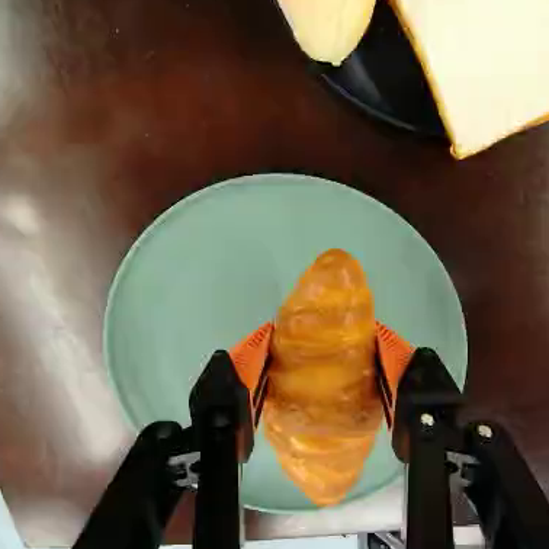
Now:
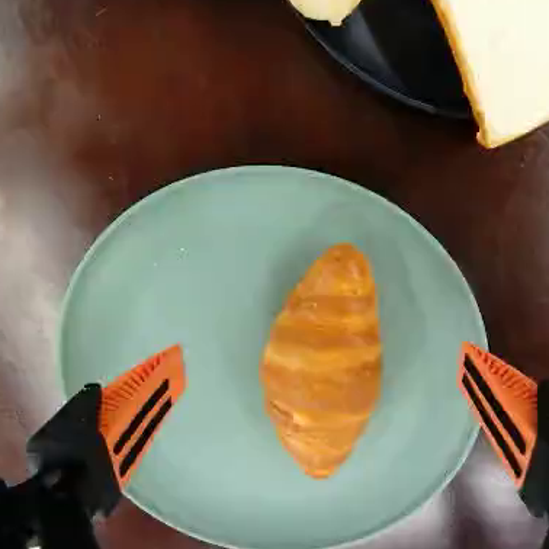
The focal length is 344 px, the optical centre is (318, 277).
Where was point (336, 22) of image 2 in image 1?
[336, 63]
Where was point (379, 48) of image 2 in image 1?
[372, 81]
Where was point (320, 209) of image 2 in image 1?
[324, 210]
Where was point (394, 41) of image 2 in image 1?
[384, 75]
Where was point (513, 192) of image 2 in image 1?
[486, 196]
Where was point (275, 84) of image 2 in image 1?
[288, 110]
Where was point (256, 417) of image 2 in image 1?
hidden
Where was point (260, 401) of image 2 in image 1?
hidden
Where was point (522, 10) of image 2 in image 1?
[481, 53]
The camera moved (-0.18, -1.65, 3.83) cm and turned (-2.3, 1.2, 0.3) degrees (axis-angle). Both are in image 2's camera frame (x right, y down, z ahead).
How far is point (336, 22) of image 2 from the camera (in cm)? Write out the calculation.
Same point in image 1: (336, 63)
Lens distortion: small
Corrected for the turn = (336, 63) rotated by (2.3, -1.2, -0.3) degrees = (328, 43)
Parallax in y = 43 - 22 = 21 px
Pixels from centre = 43 - 277 = -234 px
Depth = (focal length · move down - pixels from centre · move ahead) / parallax = (344 · (-1.65) - (-234) · 3.83) / 21 = (-567.6 - (-896.22)) / 21 = 328.62 / 21 = 15.6 cm
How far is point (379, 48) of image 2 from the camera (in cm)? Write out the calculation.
Same point in image 1: (372, 81)
Lens distortion: small
Corrected for the turn = (372, 81) rotated by (2.3, -1.2, -0.3) degrees = (365, 63)
Parallax in y = 63 - 48 = 15 px
Pixels from centre = 63 - 277 = -214 px
Depth = (focal length · move down - pixels from centre · move ahead) / parallax = (344 · (-1.65) - (-214) · 3.83) / 15 = (-567.6 - (-819.62)) / 15 = 252.02 / 15 = 16.8 cm
